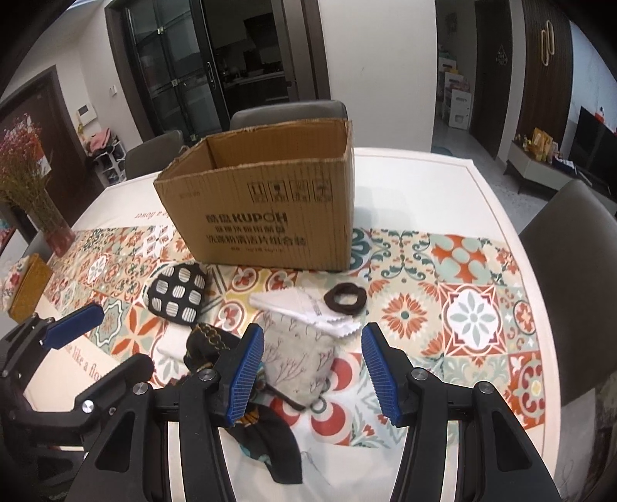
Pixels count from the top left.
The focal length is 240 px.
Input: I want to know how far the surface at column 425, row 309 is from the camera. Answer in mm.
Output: about 254 millimetres
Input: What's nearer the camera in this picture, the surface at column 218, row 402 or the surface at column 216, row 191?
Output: the surface at column 218, row 402
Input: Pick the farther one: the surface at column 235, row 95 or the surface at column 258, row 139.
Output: the surface at column 235, row 95
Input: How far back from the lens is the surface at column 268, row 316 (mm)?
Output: about 242 millimetres
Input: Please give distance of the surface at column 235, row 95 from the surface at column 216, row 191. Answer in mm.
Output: about 3555 millimetres
